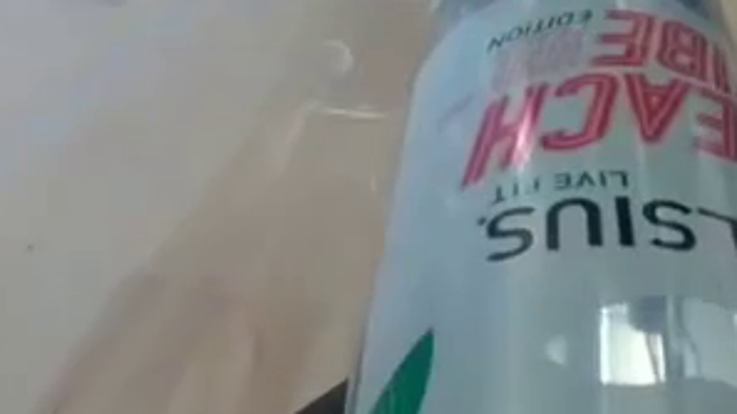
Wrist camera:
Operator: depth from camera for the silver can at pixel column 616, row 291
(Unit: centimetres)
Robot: I'd say 7.0 centimetres.
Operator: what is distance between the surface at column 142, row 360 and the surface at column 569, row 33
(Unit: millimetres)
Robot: It comes to 92 millimetres.
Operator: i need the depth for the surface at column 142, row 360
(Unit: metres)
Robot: Somewhere near 0.145 metres.
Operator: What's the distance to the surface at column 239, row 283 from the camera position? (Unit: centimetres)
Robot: 15.5 centimetres from the camera.
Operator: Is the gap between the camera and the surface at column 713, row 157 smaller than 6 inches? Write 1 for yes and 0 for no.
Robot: 1
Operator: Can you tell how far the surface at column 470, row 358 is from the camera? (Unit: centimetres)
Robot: Its depth is about 7.1 centimetres.
